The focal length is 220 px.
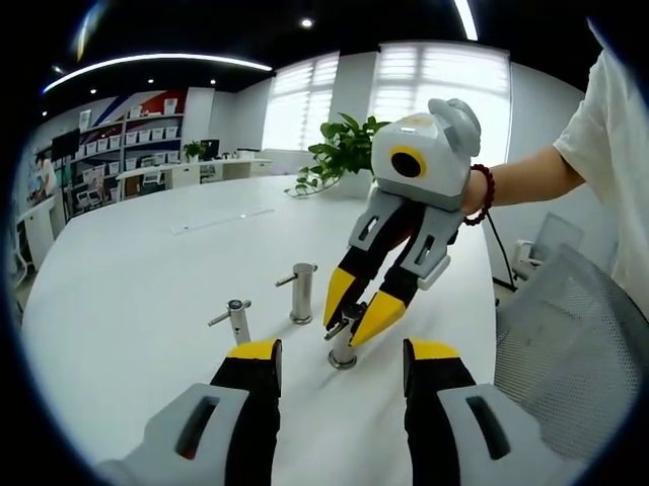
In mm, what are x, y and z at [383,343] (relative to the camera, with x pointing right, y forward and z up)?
(48, 205, -102)

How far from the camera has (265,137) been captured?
380.8 centimetres

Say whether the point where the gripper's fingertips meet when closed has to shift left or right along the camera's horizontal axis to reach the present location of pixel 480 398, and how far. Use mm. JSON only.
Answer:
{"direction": "right", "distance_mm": 44}

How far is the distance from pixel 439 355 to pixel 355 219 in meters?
0.532

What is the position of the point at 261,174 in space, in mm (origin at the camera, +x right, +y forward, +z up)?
(-1207, 3053, 1128)

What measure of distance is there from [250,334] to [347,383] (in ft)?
0.346

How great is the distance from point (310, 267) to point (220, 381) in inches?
5.84

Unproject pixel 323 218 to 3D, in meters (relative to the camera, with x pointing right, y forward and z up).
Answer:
(-0.039, 0.565, 0.076)

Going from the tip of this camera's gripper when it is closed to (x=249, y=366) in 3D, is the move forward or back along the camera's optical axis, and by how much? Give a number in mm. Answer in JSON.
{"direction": "back", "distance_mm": 43}

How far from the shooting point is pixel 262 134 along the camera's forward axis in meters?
3.810

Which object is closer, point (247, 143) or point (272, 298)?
point (272, 298)

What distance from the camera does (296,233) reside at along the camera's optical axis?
1.471 feet

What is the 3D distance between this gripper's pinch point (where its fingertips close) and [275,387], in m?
0.054

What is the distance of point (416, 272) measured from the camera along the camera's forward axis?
14.5 centimetres

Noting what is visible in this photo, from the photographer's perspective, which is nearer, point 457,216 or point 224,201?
point 457,216

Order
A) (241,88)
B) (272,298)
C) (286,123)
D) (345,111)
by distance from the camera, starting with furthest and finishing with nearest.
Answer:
(241,88)
(286,123)
(345,111)
(272,298)

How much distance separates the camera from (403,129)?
123 millimetres

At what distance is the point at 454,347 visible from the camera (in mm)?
200

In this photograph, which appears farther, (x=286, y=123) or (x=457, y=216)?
(x=286, y=123)

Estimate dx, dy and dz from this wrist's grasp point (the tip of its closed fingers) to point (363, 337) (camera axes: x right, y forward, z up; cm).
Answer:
(1.4, 2.6, -0.6)

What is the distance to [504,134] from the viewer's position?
1508 millimetres

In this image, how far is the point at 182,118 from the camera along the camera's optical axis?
3.232 m

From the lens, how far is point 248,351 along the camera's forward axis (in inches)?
3.28

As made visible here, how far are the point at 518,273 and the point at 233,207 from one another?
1806mm

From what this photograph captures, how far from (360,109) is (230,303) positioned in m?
2.991

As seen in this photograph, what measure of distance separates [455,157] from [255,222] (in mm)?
449

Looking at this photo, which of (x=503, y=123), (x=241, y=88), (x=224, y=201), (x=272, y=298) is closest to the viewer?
(x=272, y=298)
